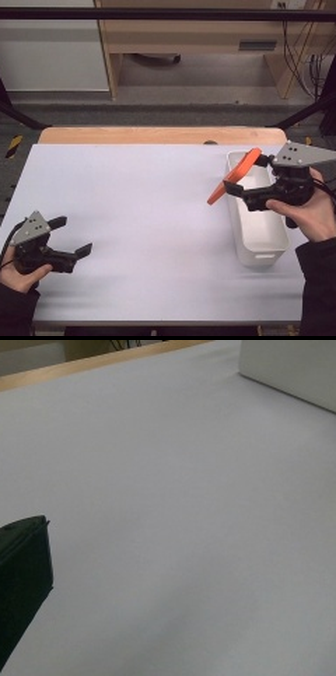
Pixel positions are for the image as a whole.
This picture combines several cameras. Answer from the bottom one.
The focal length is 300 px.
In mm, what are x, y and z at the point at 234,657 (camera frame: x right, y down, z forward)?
(35, 79, 160)

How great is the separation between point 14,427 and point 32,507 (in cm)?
12.4

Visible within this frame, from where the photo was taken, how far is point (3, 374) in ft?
5.791

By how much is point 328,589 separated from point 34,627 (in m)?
0.178

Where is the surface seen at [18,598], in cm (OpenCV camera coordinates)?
(-3.7, 2.2, 7.4)

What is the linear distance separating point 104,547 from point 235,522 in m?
0.099

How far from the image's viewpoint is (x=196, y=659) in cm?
15.8

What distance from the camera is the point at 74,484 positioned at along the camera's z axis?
0.248 meters

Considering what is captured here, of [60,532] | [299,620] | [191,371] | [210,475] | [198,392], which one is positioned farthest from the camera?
[191,371]

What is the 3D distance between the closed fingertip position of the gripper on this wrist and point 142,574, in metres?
0.090

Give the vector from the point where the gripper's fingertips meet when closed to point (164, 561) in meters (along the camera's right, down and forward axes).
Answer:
(-0.011, 0.028, 0.087)

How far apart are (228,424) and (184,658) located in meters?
0.256

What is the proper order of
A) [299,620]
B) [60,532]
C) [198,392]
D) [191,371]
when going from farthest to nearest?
1. [191,371]
2. [198,392]
3. [60,532]
4. [299,620]

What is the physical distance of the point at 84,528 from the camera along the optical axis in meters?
0.217

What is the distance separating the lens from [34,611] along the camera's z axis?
0.081 meters

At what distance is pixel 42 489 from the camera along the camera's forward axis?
0.797 feet

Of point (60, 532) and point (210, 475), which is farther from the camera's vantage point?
point (210, 475)

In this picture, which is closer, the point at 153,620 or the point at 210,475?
the point at 153,620

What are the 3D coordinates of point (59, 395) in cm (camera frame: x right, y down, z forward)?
(-13.0, -13.5, 36.2)

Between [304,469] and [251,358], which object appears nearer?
[304,469]

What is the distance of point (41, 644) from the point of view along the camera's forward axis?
0.157 metres

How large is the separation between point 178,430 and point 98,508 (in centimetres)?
13.9

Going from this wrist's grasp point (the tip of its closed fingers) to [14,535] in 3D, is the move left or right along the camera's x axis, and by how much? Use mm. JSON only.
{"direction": "left", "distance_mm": 48}

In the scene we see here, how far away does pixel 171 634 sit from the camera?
16.6 cm

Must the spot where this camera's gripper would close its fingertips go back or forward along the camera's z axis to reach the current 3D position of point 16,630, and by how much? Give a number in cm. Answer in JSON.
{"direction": "back", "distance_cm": 4.1}

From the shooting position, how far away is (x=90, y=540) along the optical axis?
0.209m

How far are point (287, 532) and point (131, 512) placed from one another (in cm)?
11.9
